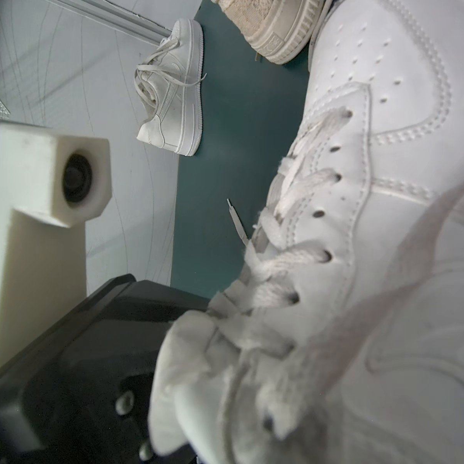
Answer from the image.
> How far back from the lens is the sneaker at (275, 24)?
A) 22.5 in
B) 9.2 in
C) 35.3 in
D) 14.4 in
B) 9.2 in
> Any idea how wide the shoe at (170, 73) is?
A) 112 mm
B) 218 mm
A) 112 mm
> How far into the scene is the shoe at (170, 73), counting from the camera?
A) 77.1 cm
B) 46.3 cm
B) 46.3 cm
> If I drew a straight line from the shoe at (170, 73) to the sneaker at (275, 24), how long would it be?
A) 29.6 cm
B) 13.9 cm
A) 29.6 cm
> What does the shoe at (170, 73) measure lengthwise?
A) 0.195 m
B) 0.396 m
A) 0.195 m
